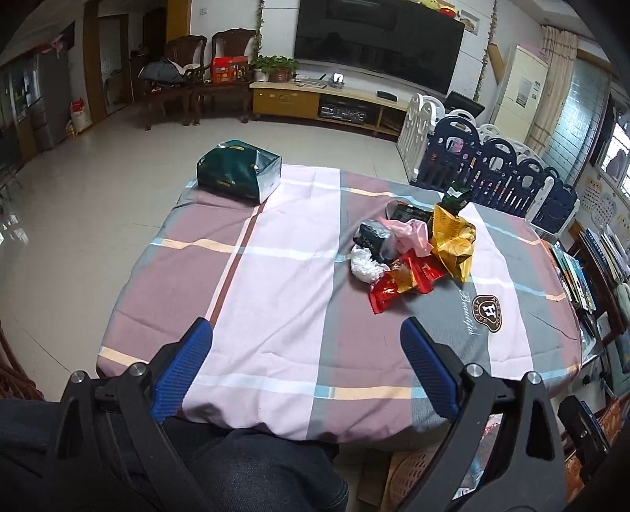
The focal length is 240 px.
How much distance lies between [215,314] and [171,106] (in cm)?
302.7

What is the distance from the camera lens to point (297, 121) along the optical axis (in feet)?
7.243

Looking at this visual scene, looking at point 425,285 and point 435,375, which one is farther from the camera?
point 425,285

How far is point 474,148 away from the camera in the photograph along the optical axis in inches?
47.89

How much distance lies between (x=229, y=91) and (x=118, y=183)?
131.3 centimetres

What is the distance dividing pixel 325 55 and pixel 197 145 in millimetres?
1579

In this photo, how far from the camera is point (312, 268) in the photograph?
0.364 m

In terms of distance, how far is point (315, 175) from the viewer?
1.788 ft

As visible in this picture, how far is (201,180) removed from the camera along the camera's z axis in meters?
0.463

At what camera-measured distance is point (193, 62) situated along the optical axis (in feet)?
6.206

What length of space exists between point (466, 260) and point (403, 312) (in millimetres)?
177

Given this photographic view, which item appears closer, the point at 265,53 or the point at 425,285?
the point at 425,285

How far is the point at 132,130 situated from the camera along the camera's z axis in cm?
202.9

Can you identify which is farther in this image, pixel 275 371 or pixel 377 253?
pixel 377 253

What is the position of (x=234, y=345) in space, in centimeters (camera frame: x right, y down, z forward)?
(-8.6, 11.1, 27.1)

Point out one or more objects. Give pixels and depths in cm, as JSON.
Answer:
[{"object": "dark packet", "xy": [372, 236], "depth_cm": 35.3}, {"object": "yellow crumpled wrapper", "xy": [452, 244], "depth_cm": 35.0}, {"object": "plaid cloth", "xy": [284, 275], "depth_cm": 34.9}, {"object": "pink plastic bag", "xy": [414, 234], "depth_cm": 32.3}, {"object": "dark green box", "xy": [240, 171], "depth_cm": 42.5}]

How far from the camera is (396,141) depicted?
2.169 m

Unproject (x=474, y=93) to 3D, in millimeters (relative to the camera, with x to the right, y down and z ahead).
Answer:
(1965, -1849, 1805)
